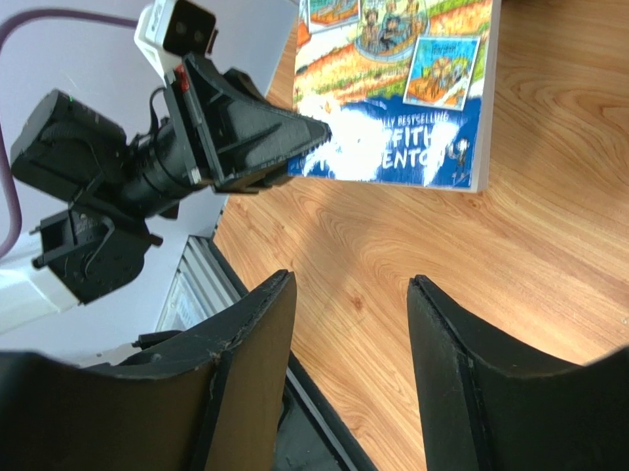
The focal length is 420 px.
What depth would a depth sensor at the camera report for the spot at x=341, y=242? 0.488 meters.
Which object, the spot at x=513, y=357 or the blue book at x=398, y=88, has more distance to the camera? The blue book at x=398, y=88.
Straight-line distance, the spot at x=285, y=44 to the blue book at x=398, y=88? 0.453 meters.
Now find how far the spot at x=341, y=242 is from the spot at x=145, y=186. 0.221 meters.
